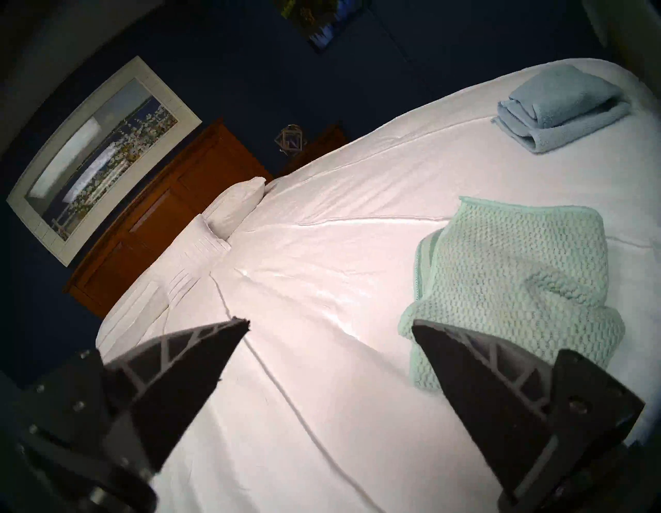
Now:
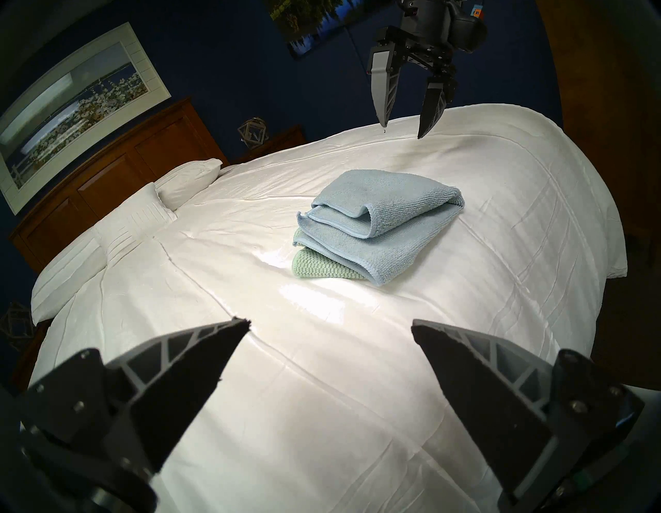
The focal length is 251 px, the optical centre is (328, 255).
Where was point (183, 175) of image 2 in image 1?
[230, 200]
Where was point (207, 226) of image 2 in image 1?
[262, 263]
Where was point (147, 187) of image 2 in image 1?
[196, 220]
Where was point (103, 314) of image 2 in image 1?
hidden
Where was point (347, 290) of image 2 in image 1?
hidden
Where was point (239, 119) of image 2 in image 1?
[274, 130]
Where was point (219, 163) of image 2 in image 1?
[263, 180]
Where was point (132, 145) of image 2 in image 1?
[175, 179]
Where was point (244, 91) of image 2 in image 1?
[273, 100]
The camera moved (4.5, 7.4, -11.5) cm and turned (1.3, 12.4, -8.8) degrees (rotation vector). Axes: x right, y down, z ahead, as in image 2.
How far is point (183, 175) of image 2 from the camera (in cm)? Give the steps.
In image 1: (230, 200)
Lens distortion: too large to triangulate
Depth by eye ≈ 122.9 cm
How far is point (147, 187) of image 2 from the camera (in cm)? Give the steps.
In image 1: (196, 220)
Lens distortion: too large to triangulate
Depth by eye ≈ 109.7 cm
